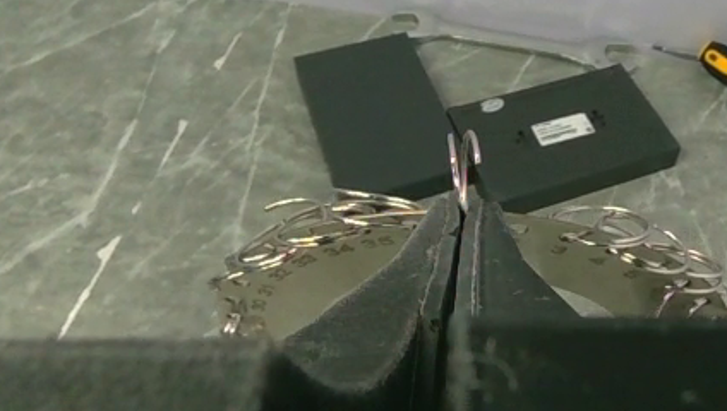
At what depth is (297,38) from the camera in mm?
685

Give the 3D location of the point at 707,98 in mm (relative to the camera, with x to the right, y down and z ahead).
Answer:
(298, -91, 602)

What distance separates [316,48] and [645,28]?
0.30 metres

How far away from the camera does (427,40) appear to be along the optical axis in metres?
0.67

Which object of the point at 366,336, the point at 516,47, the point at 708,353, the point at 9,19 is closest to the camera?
the point at 708,353

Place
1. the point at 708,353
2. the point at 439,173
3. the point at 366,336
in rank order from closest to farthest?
the point at 708,353 → the point at 366,336 → the point at 439,173

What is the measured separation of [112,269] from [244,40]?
24.1cm

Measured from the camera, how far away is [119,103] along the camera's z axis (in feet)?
2.15

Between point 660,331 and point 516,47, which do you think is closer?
point 660,331

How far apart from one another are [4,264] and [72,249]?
0.145 feet

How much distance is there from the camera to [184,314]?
1.754 ft

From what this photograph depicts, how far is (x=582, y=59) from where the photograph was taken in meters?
0.64

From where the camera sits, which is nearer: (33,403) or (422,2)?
(33,403)

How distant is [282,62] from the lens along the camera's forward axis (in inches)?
26.28

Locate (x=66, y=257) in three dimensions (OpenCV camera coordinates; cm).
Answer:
(-20.3, 3.4, 57.0)

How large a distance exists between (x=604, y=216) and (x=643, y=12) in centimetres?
20.5

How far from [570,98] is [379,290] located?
1.711 ft

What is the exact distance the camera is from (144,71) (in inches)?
26.56

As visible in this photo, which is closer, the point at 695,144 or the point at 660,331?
the point at 660,331

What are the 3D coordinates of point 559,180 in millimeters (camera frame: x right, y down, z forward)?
(145, -18, 537)

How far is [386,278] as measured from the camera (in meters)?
0.10

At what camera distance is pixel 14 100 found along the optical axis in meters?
0.67

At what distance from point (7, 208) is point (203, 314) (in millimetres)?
181
